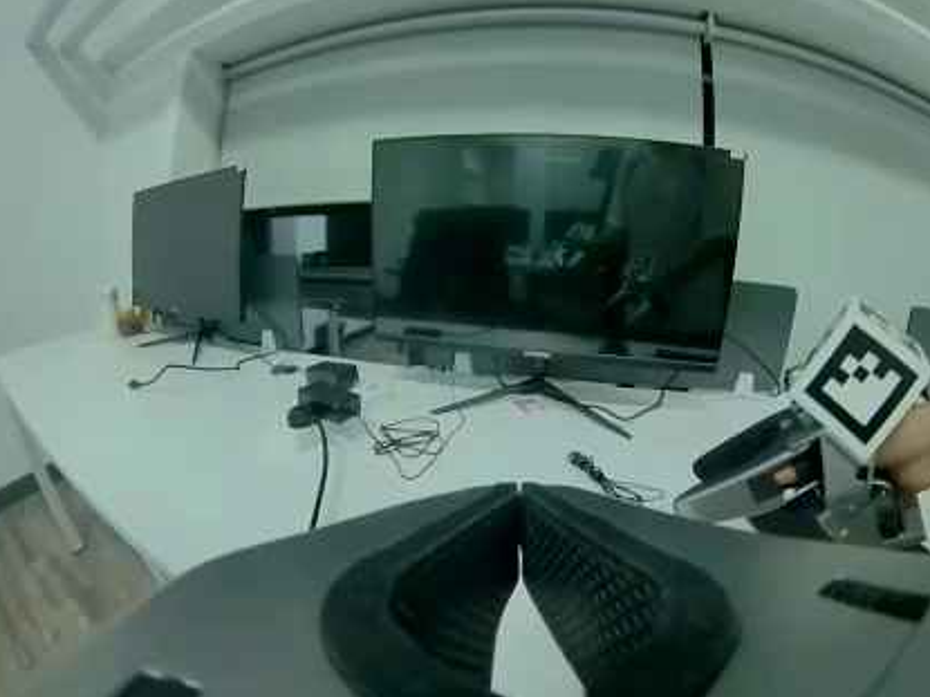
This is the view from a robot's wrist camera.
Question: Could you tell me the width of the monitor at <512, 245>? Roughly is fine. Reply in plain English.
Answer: Somewhere near 362 millimetres.

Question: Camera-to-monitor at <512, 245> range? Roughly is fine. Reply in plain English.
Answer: About 539 millimetres from the camera.

